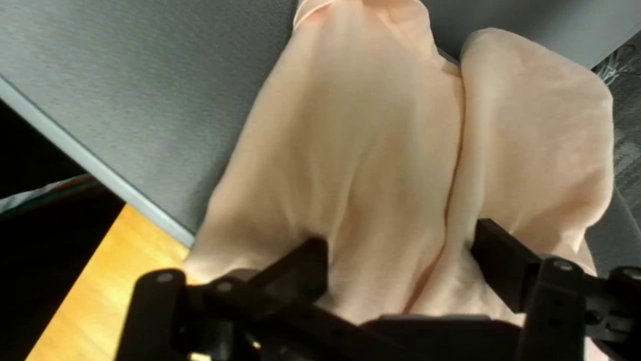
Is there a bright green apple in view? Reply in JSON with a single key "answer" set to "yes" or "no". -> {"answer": "no"}
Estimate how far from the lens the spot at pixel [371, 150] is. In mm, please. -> 154 millimeters
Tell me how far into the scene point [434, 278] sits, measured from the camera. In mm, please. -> 148 millimeters
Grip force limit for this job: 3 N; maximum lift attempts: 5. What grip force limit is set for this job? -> 3 N
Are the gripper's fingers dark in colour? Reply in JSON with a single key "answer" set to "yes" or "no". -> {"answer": "yes"}
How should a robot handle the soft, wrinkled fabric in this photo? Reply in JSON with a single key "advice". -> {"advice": "Pinch a fold of the fabric gently and lift it slowly so it does not snag or slip."}
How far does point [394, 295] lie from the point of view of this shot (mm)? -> 145 millimeters
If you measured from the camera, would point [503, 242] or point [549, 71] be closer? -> Point [503, 242]
